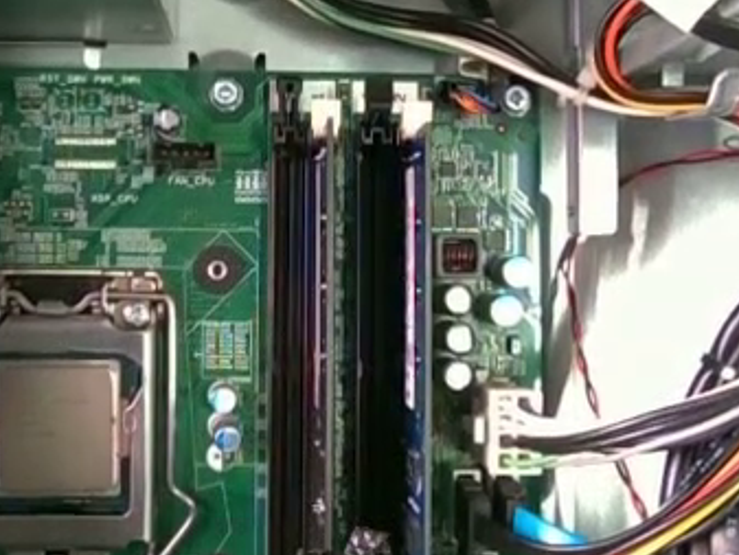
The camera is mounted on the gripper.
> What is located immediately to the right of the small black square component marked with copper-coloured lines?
A round, silver-topped capacitor is located immediately to its right.
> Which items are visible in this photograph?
The photograph shows a green circuit board, a processor in a metal frame, memory modules in slots, capacitors, screws, and several bundles of coloured wires.
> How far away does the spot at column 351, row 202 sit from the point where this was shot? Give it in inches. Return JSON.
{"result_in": 8.3}
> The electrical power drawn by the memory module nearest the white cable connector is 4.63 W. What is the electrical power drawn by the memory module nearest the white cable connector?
The memory module nearest the white cable connector draws 4.63 W of electrical power.
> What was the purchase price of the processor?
The purchase price of the processor cannot be determined from the photograph.
